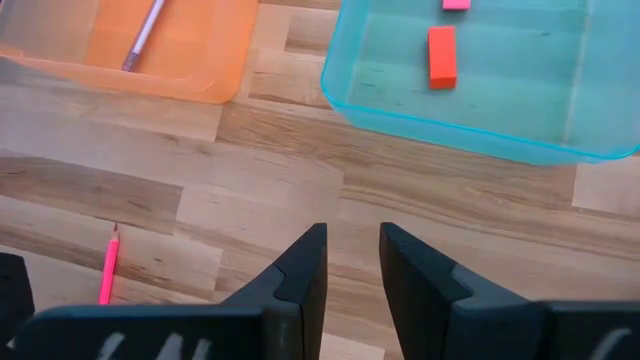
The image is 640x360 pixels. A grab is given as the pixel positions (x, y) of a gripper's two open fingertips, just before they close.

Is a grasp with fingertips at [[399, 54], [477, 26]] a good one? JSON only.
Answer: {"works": true}

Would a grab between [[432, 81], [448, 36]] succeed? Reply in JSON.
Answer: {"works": false, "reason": "too_narrow"}

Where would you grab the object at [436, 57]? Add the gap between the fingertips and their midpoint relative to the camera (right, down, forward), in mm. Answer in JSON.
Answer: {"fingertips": [[414, 61], [466, 56]], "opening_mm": 42, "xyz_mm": [92, -100, 264]}

